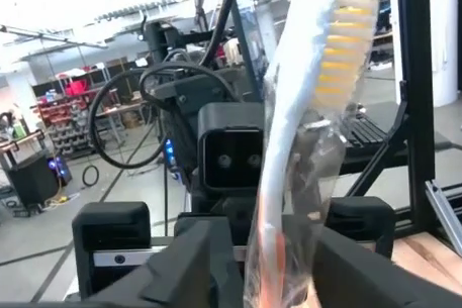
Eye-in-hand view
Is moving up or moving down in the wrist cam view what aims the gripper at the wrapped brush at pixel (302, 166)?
up

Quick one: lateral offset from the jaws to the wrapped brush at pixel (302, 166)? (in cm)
right: 0.8

